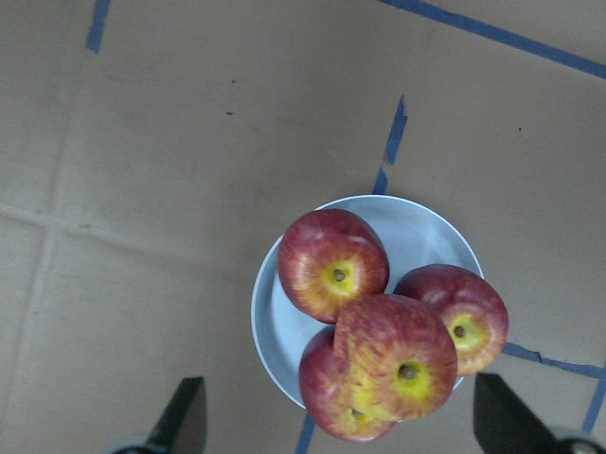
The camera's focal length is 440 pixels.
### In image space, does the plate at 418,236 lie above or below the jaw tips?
Above

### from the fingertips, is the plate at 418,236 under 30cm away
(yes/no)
Yes

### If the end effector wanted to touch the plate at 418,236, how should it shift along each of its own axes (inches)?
3.0in right / 1.3in up / 7.4in forward

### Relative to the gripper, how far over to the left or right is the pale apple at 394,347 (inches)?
1.3in right

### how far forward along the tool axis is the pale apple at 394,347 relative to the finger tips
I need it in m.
0.063m

